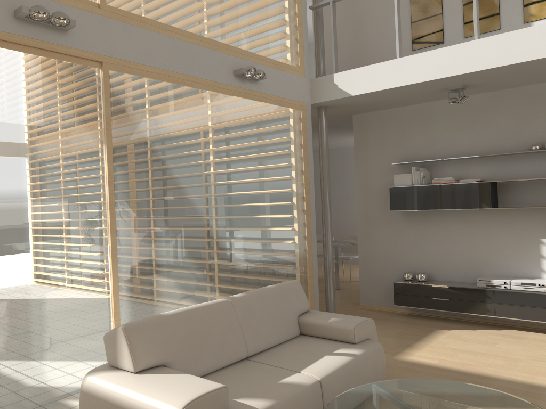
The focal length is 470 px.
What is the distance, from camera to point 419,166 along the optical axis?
603 cm

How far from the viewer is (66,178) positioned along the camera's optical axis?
336cm

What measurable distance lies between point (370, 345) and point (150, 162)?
89.4 inches

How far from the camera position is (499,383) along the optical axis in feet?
12.4

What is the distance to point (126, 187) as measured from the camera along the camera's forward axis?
371 centimetres

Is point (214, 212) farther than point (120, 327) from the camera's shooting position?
Yes

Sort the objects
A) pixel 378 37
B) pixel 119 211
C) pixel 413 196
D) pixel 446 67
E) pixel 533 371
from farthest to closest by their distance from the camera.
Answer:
pixel 378 37
pixel 413 196
pixel 446 67
pixel 533 371
pixel 119 211

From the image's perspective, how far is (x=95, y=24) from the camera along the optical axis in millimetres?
3545

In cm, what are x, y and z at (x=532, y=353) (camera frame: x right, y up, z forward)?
(245, -141, 446)

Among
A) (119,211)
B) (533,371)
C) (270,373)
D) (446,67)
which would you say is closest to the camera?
(270,373)

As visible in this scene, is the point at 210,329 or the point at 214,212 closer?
the point at 210,329

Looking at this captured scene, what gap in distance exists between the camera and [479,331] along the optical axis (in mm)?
5240

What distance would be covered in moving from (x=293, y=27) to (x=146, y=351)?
4.13m

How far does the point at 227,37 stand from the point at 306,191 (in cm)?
196

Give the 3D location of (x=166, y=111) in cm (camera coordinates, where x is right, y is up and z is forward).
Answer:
(-91, 79, 403)

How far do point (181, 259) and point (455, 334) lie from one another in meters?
3.13

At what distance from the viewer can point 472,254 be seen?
18.6 ft

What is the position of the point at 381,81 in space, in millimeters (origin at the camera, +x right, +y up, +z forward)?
(1180, 1343, 5143)

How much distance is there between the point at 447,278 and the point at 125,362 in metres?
4.33

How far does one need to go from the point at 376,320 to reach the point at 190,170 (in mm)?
3147

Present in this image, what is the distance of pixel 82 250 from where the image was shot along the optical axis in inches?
135

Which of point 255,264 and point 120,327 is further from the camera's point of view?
point 255,264

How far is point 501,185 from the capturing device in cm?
543
